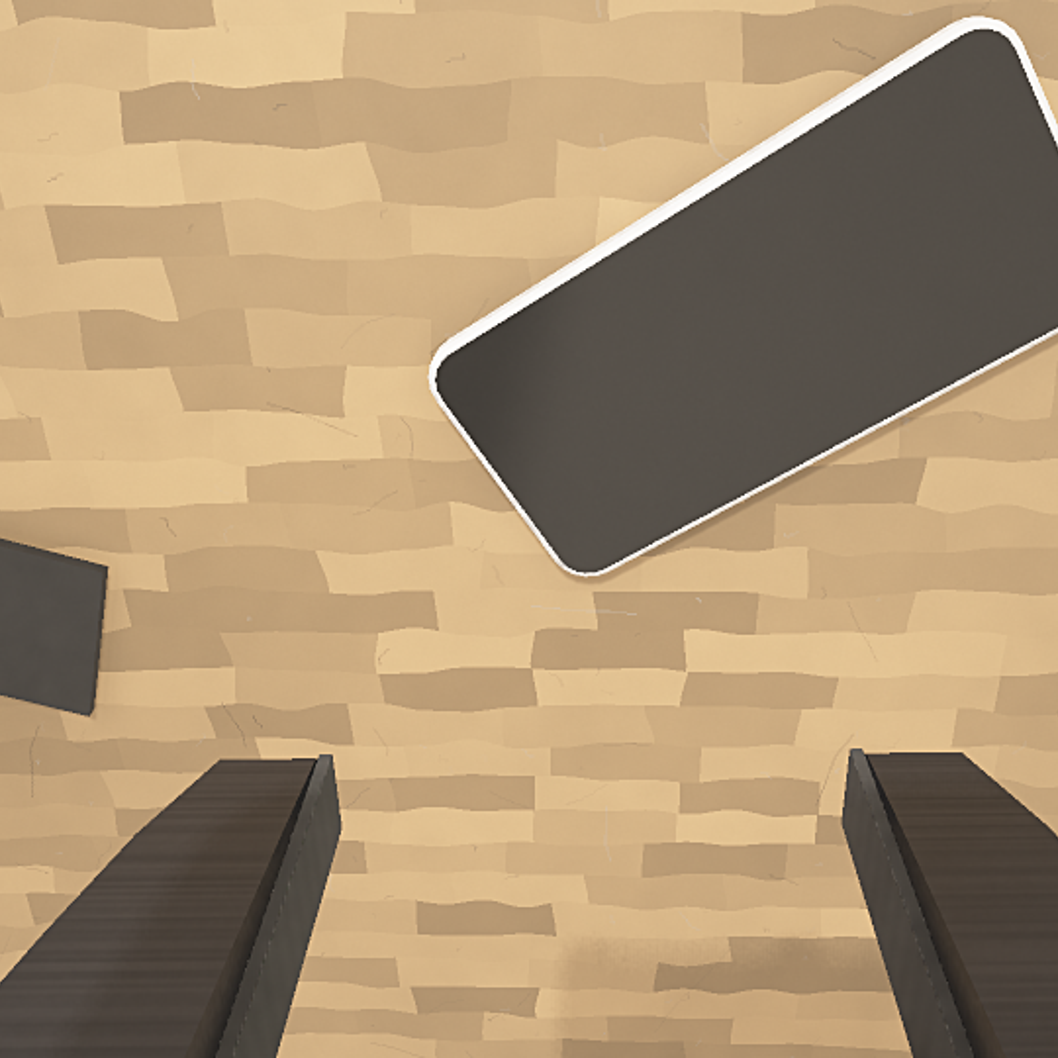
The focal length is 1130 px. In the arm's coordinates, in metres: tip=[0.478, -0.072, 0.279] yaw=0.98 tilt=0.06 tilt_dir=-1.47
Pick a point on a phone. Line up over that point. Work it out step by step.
Phone: at (784, 304)
Spot straight below the gripper: (623, 221)
Error right in the image: about 0.040 m
Error up in the image: about -0.018 m
Image right, in the arm's axes = (cos(yaw), sin(yaw)) = (cos(0.98), sin(0.98)) = (0.557, 0.830)
Image up, in the arm's axes = (-sin(yaw), cos(yaw)) = (-0.830, 0.557)
Move = error right * image right + error up * image up = 0.040 * (0.557, 0.830) + (-0.018) * (-0.830, 0.557) = (0.037, 0.023) m
Target = tip + move = (0.478, -0.072) + (0.037, 0.023) = (0.515, -0.049) m
Length of the move = sqrt(0.037^2 + 0.023^2) = 0.044 m
Lined up already (within 0.02 m)? 0.044 >= 0.02, so no
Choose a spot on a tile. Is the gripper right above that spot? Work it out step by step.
Tile: at (6, 616)
Spot straight below the gripper: (623, 221)
Error right in the image: about -0.181 m
Error up in the image: about -0.116 m
Image right, in the arm's axes = (cos(yaw), sin(yaw)) = (cos(0.98), sin(0.98)) = (0.557, 0.830)
Image up, in the arm's axes = (-sin(yaw), cos(yaw)) = (-0.830, 0.557)
Move = error right * image right + error up * image up = -0.181 * (0.557, 0.830) + (-0.116) * (-0.830, 0.557) = (-0.005, -0.215) m
Target = tip + move = (0.478, -0.072) + (-0.005, -0.215) = (0.473, -0.287) m
Length of the move = sqrt((-0.005)^2 + (-0.215)^2) = 0.215 m
Lined up (within 0.02 m)? 0.215 >= 0.02, so no
